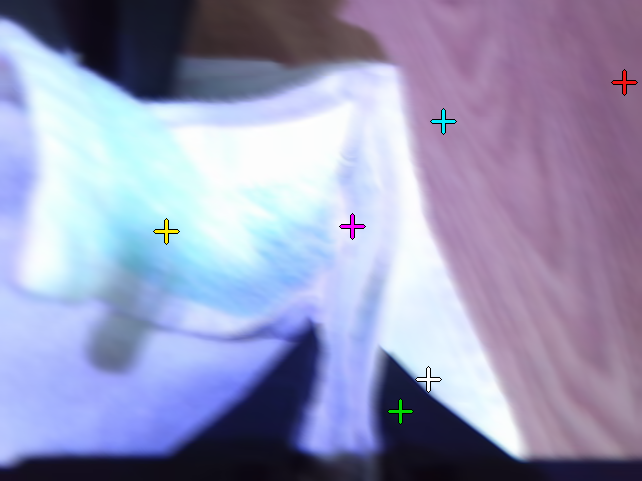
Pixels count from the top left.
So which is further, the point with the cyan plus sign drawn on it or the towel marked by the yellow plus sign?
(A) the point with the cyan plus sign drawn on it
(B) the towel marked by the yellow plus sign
A
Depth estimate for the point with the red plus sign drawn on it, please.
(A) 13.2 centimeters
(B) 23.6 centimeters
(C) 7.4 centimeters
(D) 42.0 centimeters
B
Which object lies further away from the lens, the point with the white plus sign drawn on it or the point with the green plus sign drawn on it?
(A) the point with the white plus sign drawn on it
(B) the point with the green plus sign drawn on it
A
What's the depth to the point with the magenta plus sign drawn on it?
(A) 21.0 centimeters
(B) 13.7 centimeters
B
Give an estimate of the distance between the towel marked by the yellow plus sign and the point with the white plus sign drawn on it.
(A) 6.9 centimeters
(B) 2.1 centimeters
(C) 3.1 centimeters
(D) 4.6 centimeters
A
